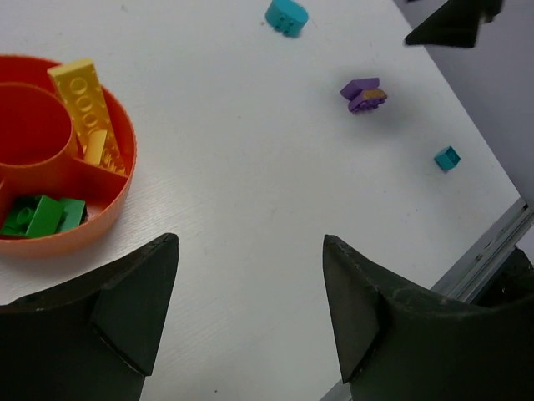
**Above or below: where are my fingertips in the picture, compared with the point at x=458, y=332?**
above

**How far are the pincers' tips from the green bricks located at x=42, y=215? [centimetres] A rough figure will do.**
17

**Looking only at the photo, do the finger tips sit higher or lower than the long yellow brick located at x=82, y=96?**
lower

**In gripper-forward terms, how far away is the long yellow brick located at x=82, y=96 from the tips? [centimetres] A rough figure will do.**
15

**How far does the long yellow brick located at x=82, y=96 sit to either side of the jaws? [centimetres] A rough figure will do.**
14 to the left

